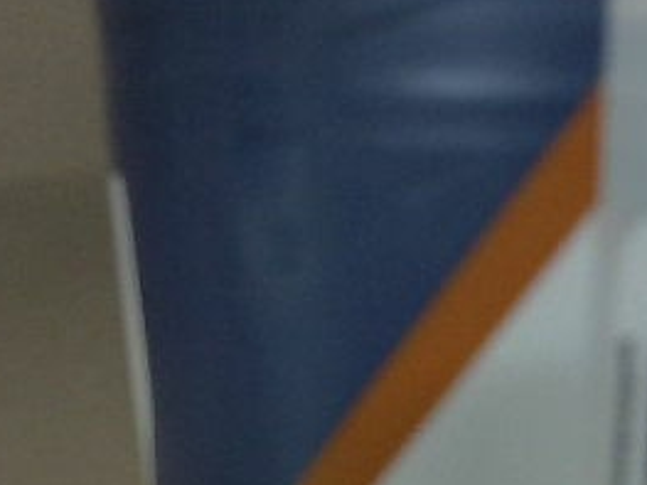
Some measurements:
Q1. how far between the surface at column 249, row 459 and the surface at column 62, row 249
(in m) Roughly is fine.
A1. About 0.05 m.

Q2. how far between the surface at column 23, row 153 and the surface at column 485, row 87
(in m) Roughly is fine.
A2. About 0.08 m.

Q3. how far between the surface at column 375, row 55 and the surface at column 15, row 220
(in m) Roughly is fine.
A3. About 0.08 m.

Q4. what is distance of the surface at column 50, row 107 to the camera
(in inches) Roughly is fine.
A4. About 7 in.

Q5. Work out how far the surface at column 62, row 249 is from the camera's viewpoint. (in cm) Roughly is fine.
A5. About 17 cm.

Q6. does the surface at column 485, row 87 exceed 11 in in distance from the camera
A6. No.

